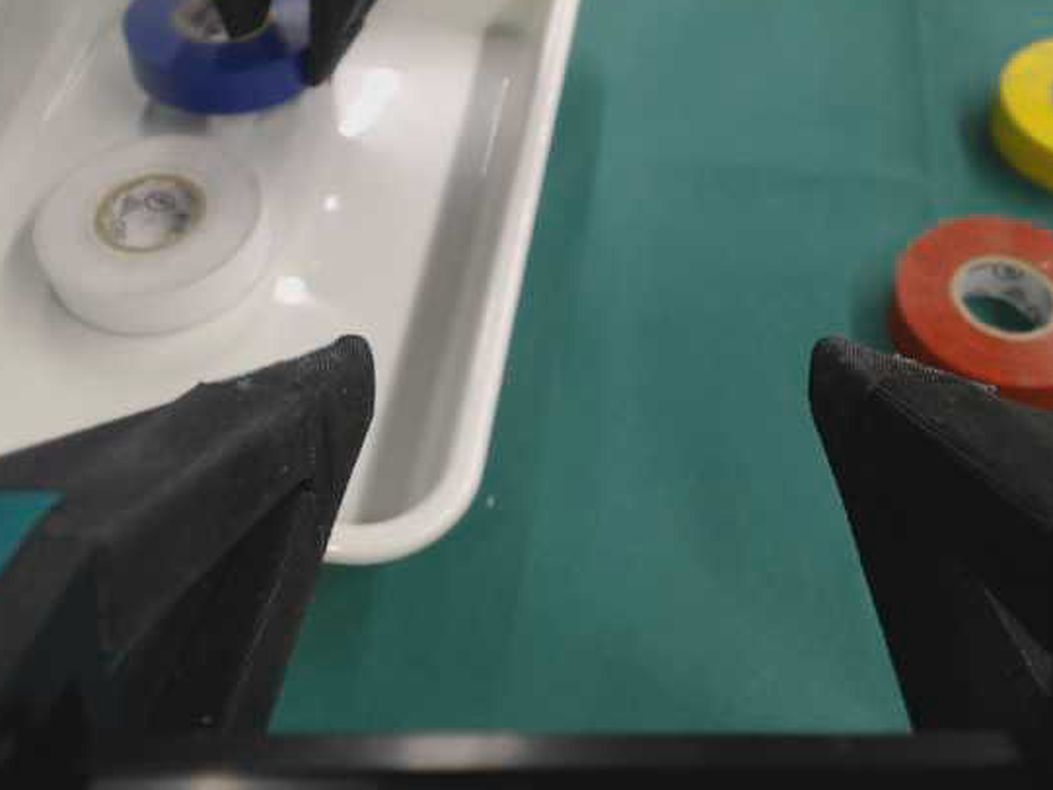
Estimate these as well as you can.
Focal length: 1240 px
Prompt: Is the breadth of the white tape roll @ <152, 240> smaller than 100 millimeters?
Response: yep

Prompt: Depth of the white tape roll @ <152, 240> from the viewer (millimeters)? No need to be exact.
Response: It's roughly 424 millimeters from the lens.

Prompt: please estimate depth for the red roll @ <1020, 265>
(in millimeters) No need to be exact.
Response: The camera is 428 millimeters from the red roll @ <1020, 265>.

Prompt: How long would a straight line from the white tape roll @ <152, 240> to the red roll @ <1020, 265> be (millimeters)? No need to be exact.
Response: That's roughly 299 millimeters.

